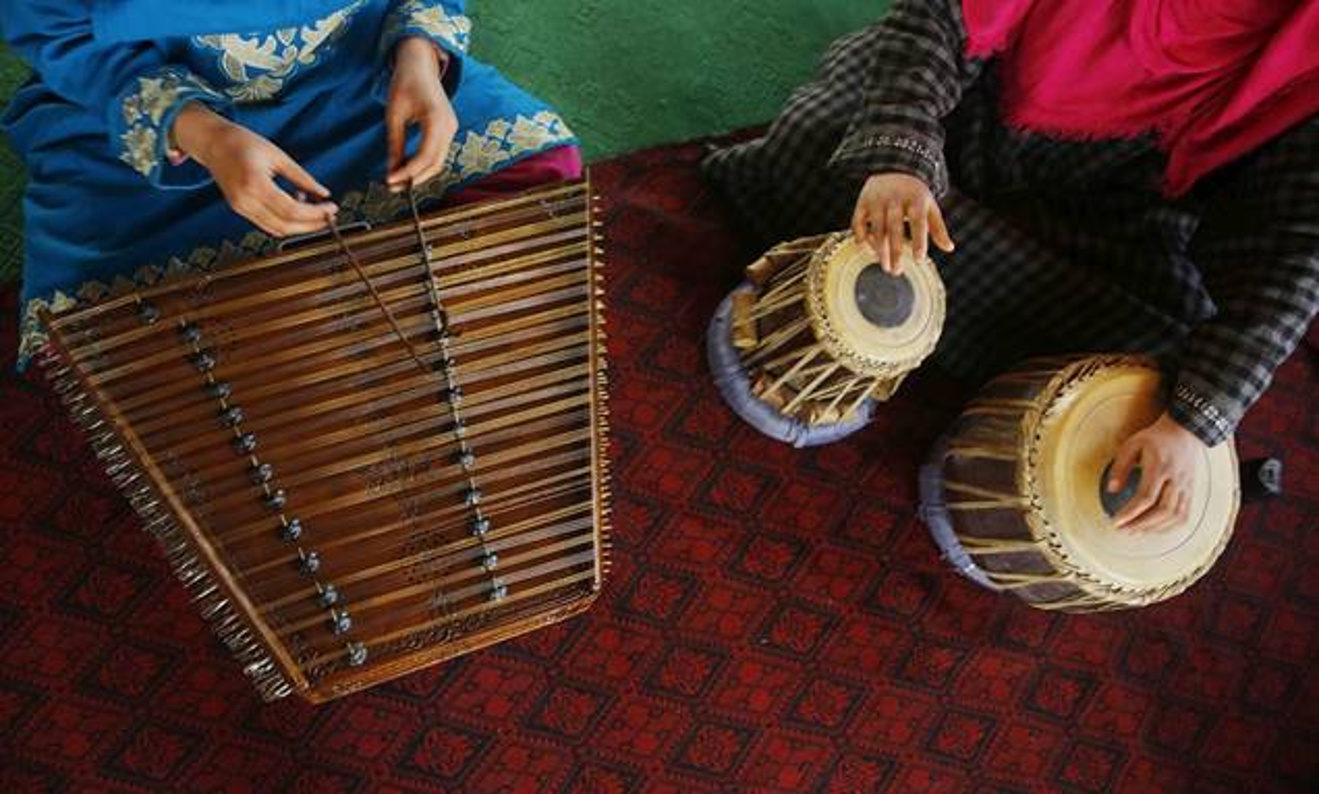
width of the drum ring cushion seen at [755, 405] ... 0.18 meters
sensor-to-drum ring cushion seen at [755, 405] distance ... 1.76 meters
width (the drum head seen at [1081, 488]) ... 0.22 meters
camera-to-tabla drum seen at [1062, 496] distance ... 1.52 meters
